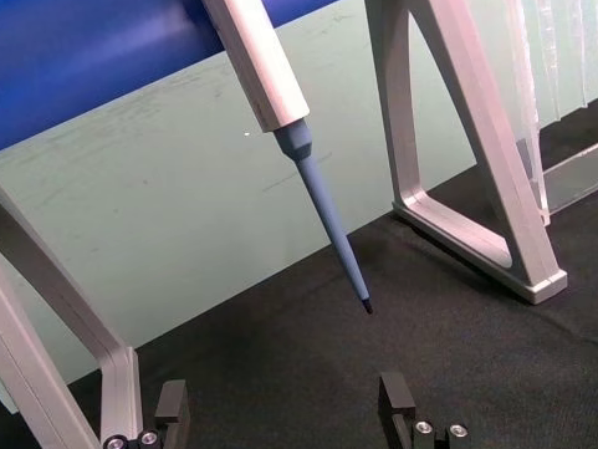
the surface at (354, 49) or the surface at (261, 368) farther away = surface at (354, 49)
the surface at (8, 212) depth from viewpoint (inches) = 11.2
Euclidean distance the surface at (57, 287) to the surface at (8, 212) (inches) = 2.7
